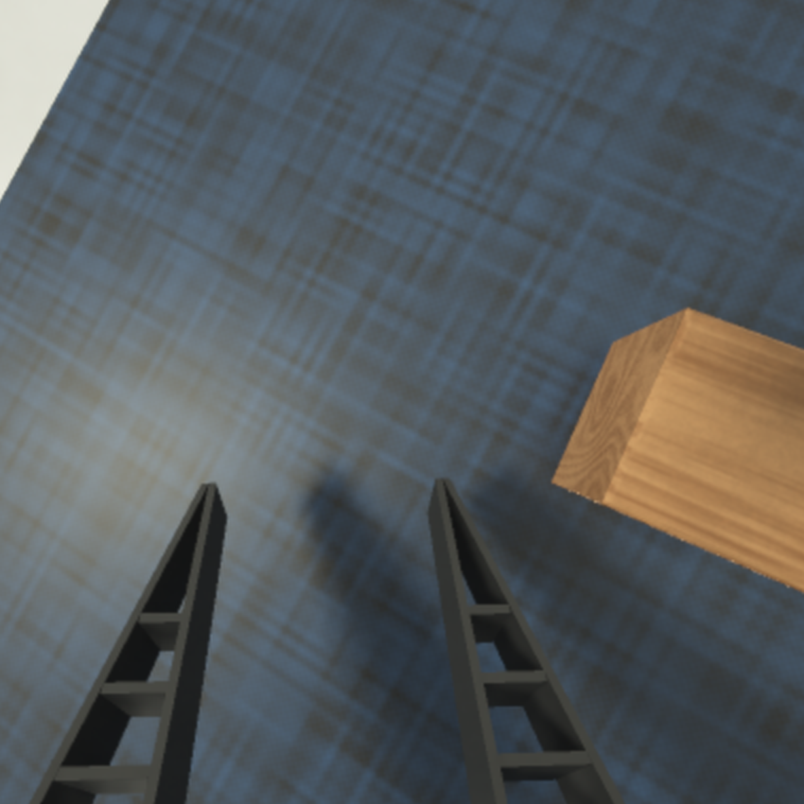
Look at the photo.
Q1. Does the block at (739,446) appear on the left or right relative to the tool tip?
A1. right

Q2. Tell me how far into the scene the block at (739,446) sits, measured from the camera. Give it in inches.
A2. 3.6

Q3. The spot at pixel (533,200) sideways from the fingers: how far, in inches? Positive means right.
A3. 2.3

